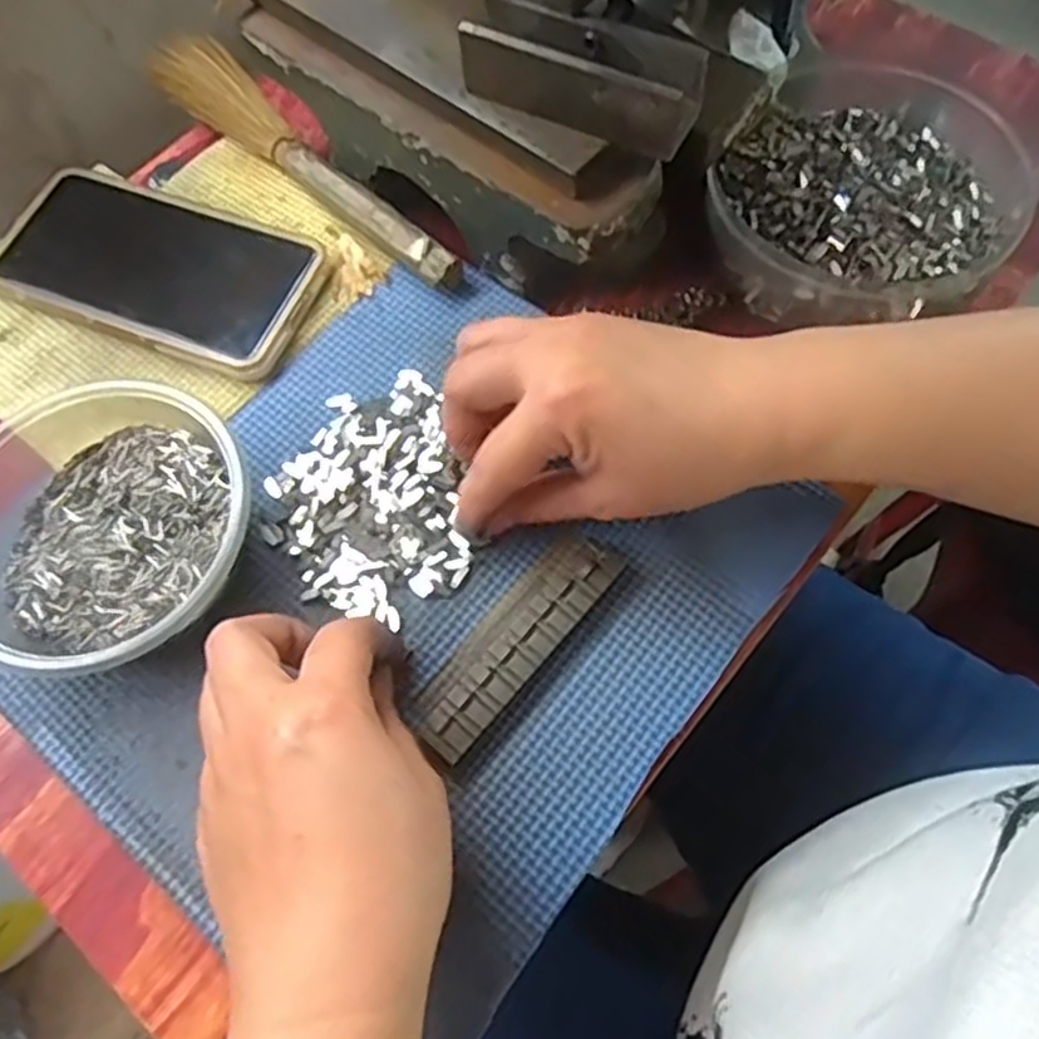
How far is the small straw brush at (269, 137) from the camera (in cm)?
42.9
